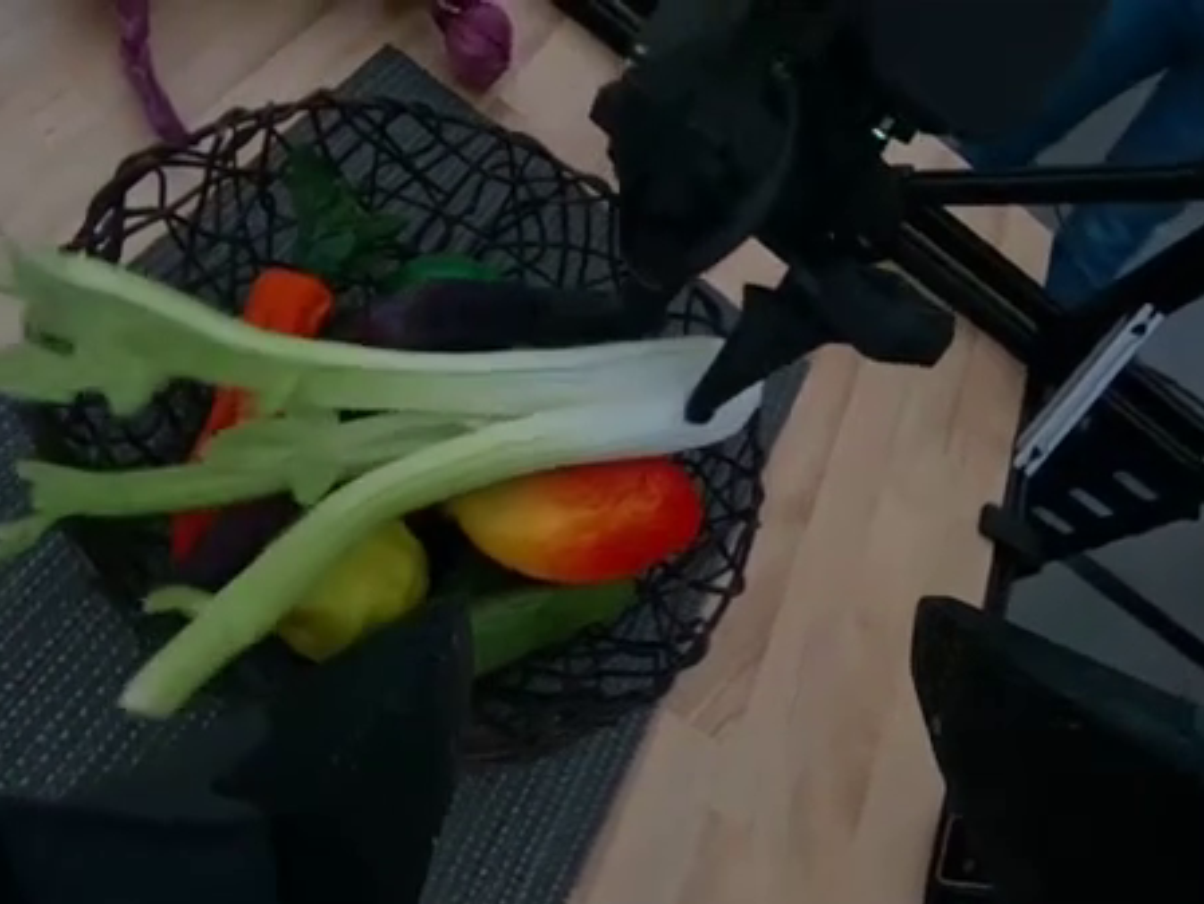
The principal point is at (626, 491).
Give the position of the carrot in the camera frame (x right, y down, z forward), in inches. -6.1, -3.3, 15.5
